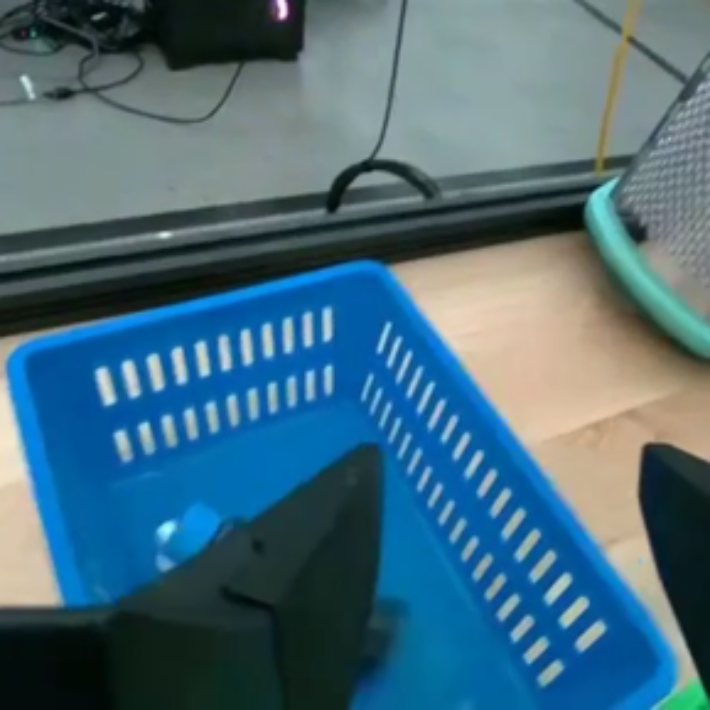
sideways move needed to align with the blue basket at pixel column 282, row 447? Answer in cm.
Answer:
left 7.0 cm
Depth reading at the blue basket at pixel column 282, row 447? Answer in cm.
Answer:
23.3 cm
